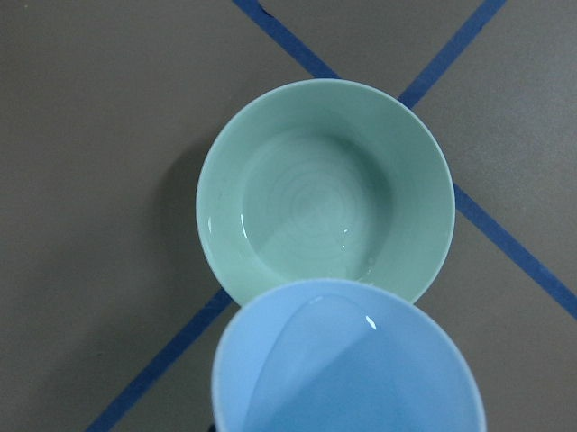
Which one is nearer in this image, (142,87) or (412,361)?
(412,361)

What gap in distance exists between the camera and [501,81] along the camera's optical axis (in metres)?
0.238

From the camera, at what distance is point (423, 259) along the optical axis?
20.1 cm

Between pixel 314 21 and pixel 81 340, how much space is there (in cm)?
22.4

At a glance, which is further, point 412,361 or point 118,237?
point 118,237

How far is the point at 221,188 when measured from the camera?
0.688 feet

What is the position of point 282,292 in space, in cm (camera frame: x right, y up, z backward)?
(-0.2, -2.8, -14.8)

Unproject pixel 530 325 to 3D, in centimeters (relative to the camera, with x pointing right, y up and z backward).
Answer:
(13.8, -6.3, -23.6)

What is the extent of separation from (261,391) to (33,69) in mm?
216

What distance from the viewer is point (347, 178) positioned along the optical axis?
0.231m

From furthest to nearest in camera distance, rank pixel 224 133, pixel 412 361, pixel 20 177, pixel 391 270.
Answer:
1. pixel 20 177
2. pixel 391 270
3. pixel 224 133
4. pixel 412 361

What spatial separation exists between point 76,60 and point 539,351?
311 mm

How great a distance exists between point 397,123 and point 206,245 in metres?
0.108

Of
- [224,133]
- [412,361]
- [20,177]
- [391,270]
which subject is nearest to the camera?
[412,361]

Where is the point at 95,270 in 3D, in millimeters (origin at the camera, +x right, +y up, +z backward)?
(-109, -32, -235)

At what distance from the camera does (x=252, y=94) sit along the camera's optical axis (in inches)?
9.31

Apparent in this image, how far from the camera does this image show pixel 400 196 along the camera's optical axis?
8.74 inches

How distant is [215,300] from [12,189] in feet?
0.430

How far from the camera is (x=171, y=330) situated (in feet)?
0.770

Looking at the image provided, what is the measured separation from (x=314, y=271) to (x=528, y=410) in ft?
0.481

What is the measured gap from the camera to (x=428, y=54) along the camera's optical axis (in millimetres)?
238

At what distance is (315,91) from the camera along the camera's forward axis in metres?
0.198

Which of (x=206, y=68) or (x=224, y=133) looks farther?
(x=206, y=68)
